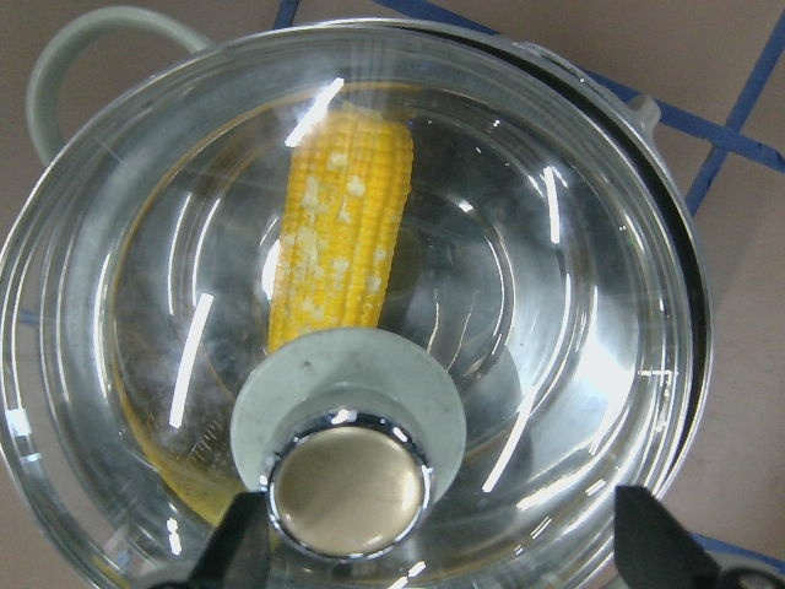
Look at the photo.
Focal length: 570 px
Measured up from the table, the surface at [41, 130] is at 122 millimeters.
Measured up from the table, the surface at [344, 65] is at 124 millimeters.
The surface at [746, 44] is 0 millimeters above the table.
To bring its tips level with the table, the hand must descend 187 millimeters.
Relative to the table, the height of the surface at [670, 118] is 0 millimeters.
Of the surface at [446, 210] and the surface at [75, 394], the surface at [446, 210] is lower.
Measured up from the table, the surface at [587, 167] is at 117 millimeters.
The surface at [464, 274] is 42 millimeters above the table.
